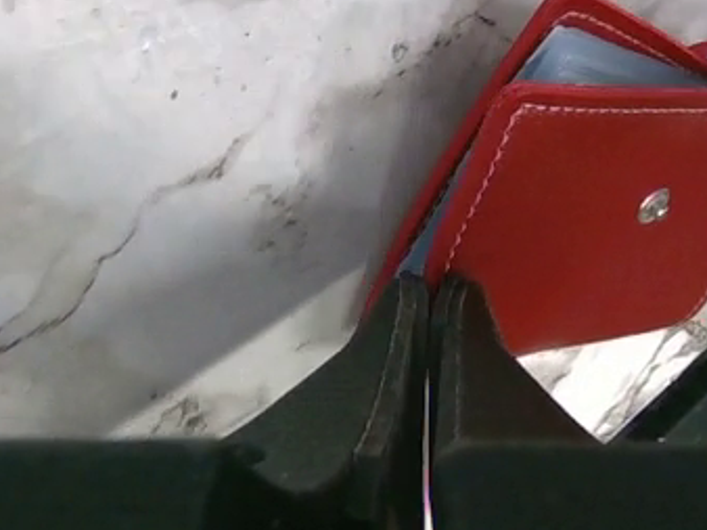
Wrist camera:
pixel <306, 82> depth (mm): 138
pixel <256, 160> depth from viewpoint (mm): 140
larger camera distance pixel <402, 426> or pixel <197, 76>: pixel <197, 76>
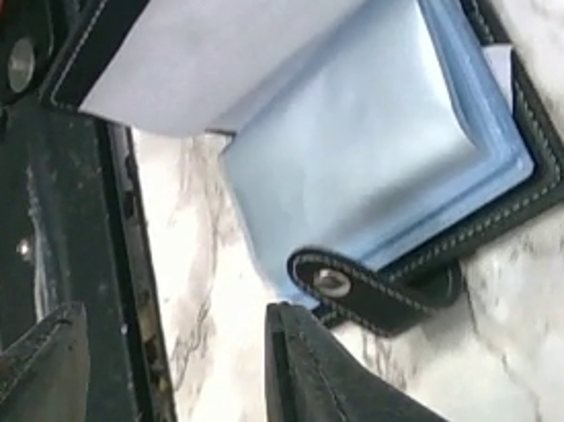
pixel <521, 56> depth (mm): 219
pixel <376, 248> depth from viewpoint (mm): 237
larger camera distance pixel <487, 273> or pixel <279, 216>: pixel <279, 216>
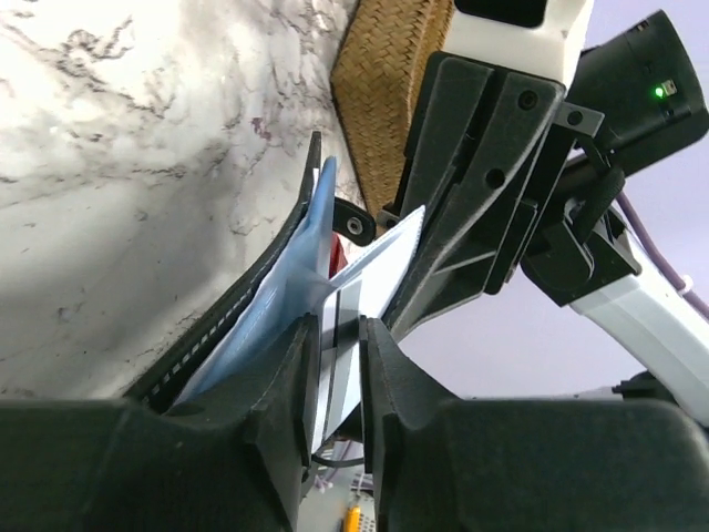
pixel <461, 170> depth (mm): 182
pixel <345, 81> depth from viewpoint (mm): 330
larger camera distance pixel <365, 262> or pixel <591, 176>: pixel <591, 176>
